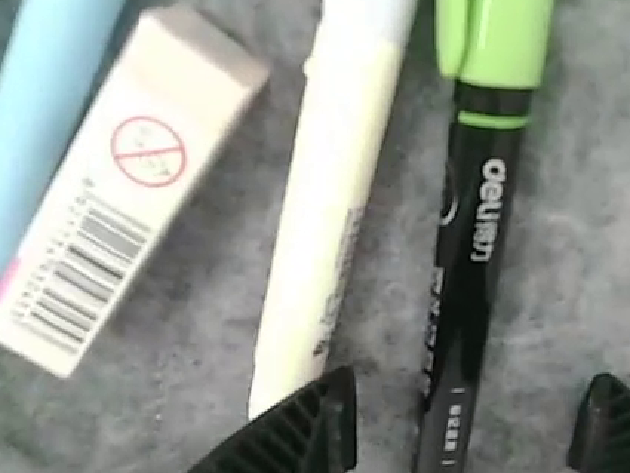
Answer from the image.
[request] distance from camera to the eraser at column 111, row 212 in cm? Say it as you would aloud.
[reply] Ten centimetres.
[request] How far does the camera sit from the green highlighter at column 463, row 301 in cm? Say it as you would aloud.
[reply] Eleven centimetres.
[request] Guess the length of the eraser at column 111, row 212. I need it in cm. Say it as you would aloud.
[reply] Six centimetres.
